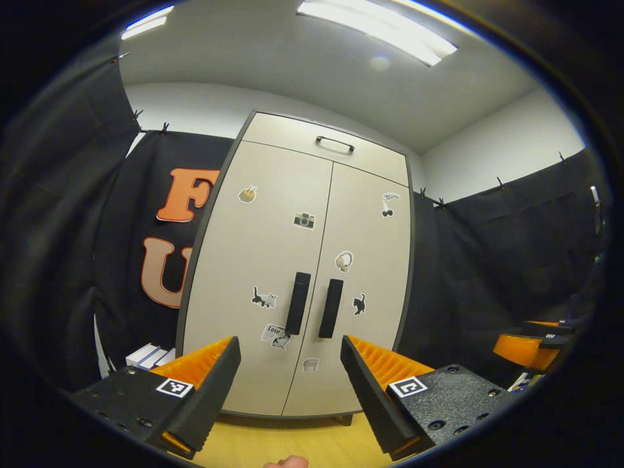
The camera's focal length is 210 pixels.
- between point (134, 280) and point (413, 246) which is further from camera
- Point (134, 280)
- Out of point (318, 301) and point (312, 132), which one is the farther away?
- Point (312, 132)
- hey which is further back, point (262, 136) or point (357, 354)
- Point (262, 136)
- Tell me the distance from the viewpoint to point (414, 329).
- 0.949 meters
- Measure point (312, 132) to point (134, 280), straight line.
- 0.973 meters
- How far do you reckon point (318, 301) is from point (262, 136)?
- 0.504 meters
